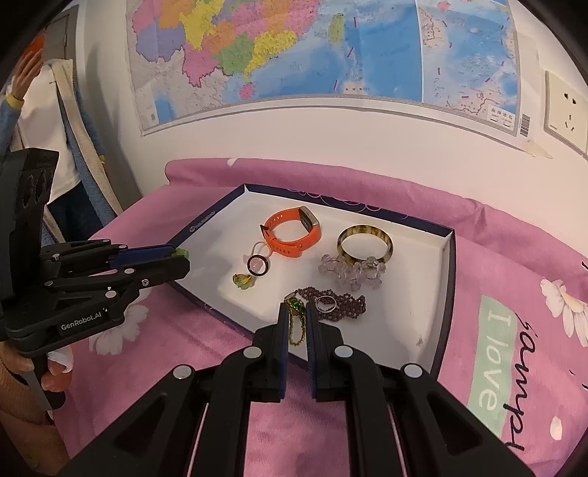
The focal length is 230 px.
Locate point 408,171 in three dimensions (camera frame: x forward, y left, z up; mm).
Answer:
(266, -155, 113)

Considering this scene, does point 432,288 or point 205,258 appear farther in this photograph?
point 205,258

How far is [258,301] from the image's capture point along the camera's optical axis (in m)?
0.207

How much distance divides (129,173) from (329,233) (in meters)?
1.032

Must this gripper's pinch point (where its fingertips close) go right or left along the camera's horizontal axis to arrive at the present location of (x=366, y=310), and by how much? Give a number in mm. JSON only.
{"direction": "right", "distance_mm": 60}

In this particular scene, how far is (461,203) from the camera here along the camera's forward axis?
0.233m

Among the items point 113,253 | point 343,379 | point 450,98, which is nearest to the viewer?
point 343,379

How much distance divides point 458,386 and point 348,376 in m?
0.137

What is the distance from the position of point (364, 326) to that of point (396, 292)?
4.8 cm

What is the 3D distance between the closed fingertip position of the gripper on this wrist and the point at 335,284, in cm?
8.9

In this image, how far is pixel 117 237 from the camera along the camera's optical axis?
331 millimetres

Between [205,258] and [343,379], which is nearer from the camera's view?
[343,379]

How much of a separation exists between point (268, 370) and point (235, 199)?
0.291 m

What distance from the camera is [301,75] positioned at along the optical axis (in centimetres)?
24.9

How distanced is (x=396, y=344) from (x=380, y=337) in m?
0.015

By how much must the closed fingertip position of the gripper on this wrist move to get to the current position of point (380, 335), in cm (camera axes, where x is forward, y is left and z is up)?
(3.7, -6.8, -3.1)

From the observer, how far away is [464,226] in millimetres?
239

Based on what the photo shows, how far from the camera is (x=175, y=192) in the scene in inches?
16.93

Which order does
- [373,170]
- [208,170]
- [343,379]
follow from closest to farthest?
[343,379] → [373,170] → [208,170]

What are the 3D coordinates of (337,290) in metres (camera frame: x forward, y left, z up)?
(0.204, -0.038, -0.034)

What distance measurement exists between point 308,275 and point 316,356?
145 millimetres

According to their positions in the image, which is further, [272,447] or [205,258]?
[205,258]

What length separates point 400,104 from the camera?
214mm

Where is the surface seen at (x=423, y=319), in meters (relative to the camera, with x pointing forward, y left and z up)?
(0.169, -0.112, -0.057)

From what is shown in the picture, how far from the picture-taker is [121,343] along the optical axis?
0.578 ft

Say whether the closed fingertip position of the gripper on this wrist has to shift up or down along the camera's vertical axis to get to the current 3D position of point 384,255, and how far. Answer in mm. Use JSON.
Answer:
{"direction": "up", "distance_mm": 34}

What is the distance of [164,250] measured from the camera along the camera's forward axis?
162 millimetres
